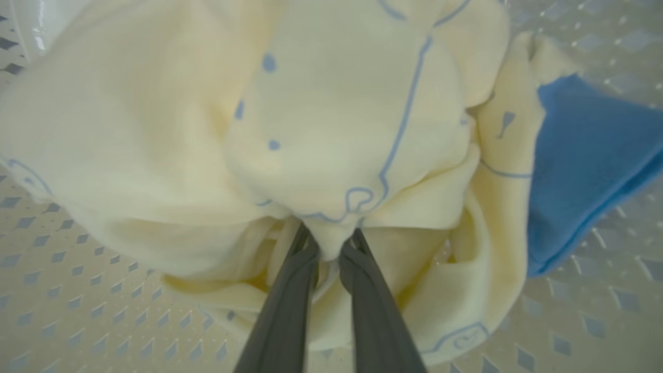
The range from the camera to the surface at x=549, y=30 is 6.5 inches.
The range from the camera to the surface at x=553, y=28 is 6.6 inches.
